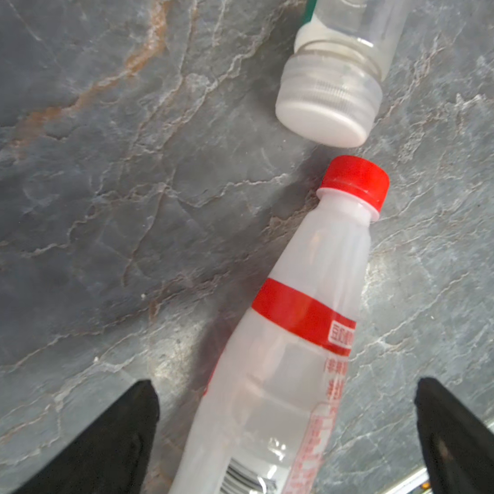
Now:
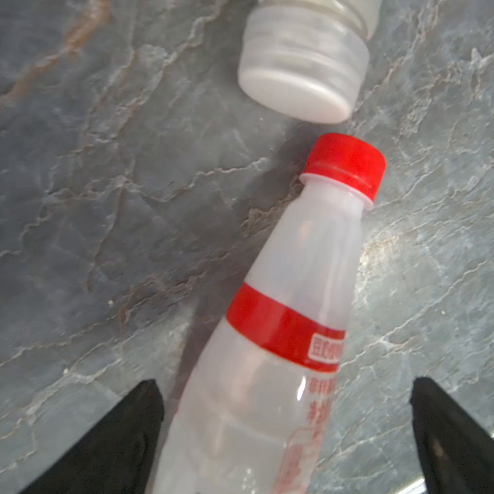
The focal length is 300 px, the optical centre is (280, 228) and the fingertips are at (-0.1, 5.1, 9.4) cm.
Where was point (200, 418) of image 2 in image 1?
[232, 395]
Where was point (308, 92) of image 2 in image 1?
[336, 122]
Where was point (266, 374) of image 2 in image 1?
[293, 354]
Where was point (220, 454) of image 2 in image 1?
[251, 425]
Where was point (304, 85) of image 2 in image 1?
[333, 117]
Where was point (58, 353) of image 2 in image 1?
[91, 341]
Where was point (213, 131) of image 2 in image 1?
[243, 148]
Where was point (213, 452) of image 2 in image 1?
[245, 423]
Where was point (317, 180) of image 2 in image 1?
[333, 194]
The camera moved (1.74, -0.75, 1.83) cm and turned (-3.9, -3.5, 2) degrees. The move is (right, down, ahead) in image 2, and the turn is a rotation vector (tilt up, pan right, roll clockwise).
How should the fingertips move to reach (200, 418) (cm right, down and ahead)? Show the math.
Match in image 1: (232, 395)
Lens distortion: small
Corrected for the turn = (232, 395) rotated by (3.9, 3.5, -2) degrees = (257, 369)
Parallax in x = 257 - 200 = 57 px
Pixels from centre = 257 - 280 = -23 px
Depth = (focal length · move right - pixels from centre · move ahead) / parallax = (300 · 1.74 - (-23) · 1.83) / 57 = (522 - (-42.09)) / 57 = 564.09 / 57 = 9.9 cm
Right of the camera ≈ -2.6 cm
Down from the camera ≈ 5.9 cm
From the fingertips = (right, down, depth) - fingertips = (-2.6, 5.9, 9.9) - (-0.1, 5.1, 9.4) = (-2.5, 0.8, 0.5) cm
Between the fingers? maybe
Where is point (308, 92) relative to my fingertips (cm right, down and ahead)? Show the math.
Match in image 1: (336, 122)
Lens distortion: small
Corrected for the turn = (336, 122) rotated by (3.9, 3.5, -2) degrees = (353, 95)
Parallax in x = 353 - 308 = 45 px
Pixels from centre = 353 - 280 = 73 px
Depth = (focal length · move right - pixels from centre · move ahead) / parallax = (300 · 1.74 - 73 · 1.83) / 45 = (522 - 133.59) / 45 = 388.41 / 45 = 8.6 cm
Right of the camera ≈ 0.8 cm
Down from the camera ≈ -3.7 cm
From the fingertips = (right, down, depth) - fingertips = (0.8, -3.7, 8.6) - (-0.1, 5.1, 9.4) = (0.9, -8.8, -0.8) cm
Between the fingers? no
